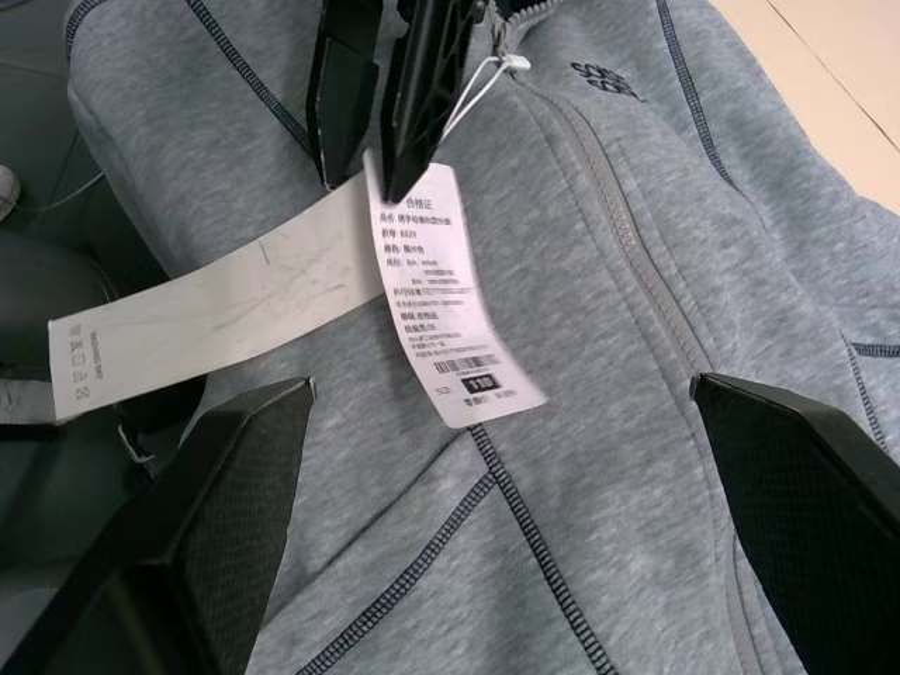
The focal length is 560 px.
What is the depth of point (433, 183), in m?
0.216
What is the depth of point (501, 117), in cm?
22.9
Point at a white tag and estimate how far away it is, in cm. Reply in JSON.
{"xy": [473, 380], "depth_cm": 19.8}
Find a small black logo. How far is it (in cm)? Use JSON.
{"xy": [601, 78], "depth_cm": 26.1}
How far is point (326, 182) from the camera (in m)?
0.216
